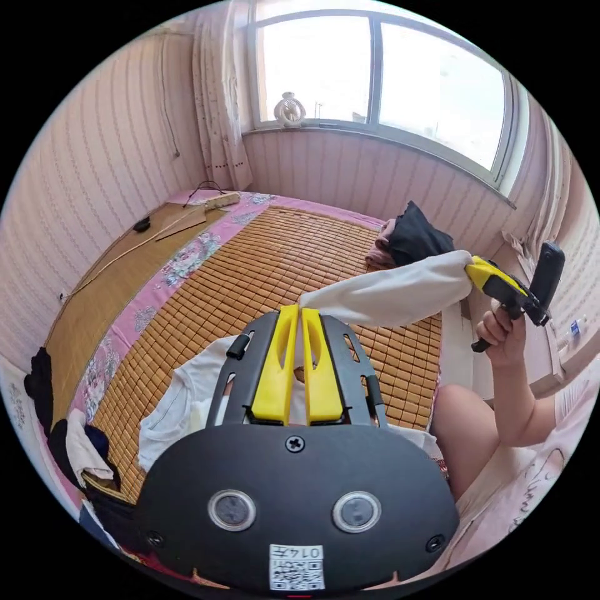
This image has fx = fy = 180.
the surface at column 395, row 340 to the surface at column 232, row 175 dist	1.756 meters.
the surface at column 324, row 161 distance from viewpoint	1.050 meters.
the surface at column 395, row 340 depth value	0.450 meters.
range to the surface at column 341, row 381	0.072 meters.
